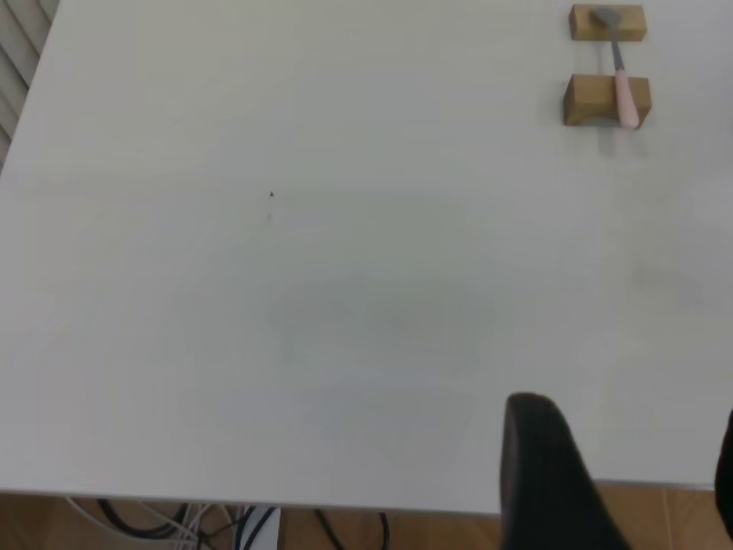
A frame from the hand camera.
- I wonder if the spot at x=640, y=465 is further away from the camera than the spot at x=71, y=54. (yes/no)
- no
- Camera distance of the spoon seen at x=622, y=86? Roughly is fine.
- 55 cm
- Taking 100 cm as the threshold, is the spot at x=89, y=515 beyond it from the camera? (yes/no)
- yes
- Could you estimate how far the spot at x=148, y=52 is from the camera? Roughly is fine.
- 62 cm
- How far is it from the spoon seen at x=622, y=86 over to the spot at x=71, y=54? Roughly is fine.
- 47 cm
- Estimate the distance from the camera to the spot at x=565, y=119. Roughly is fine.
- 58 cm
